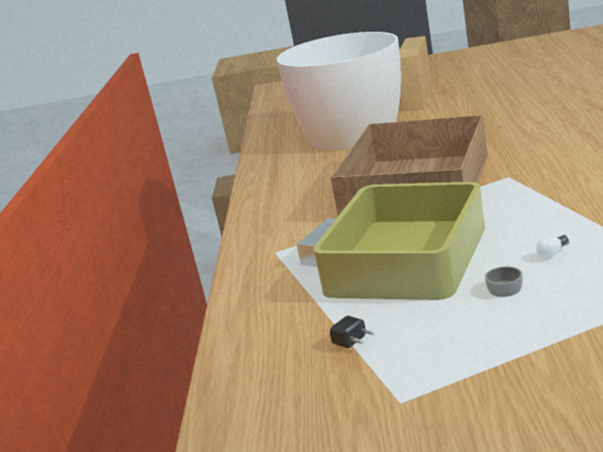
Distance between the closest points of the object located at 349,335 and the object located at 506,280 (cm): 14.9
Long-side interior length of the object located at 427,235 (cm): 19.2
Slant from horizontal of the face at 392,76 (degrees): 83
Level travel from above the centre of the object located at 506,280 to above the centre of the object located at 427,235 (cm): 16.1
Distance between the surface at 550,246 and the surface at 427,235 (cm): 18.1
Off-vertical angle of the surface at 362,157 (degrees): 0
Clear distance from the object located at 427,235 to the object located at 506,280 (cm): 3.5
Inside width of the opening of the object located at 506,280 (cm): 3.9
